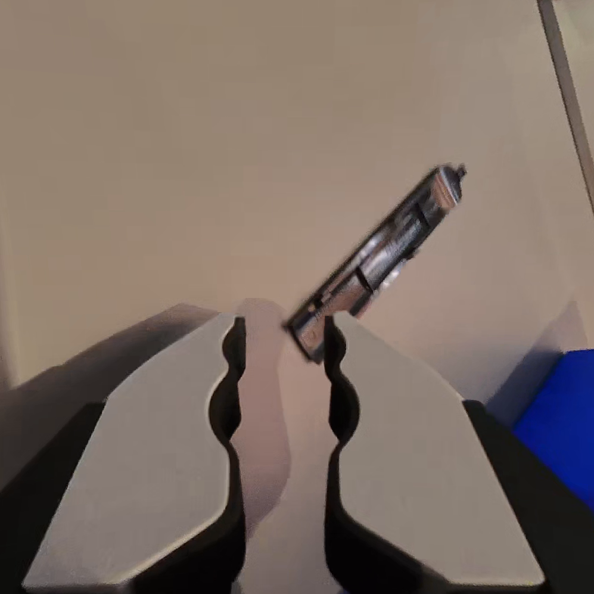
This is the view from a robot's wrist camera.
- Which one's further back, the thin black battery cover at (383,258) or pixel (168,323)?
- The thin black battery cover at (383,258)
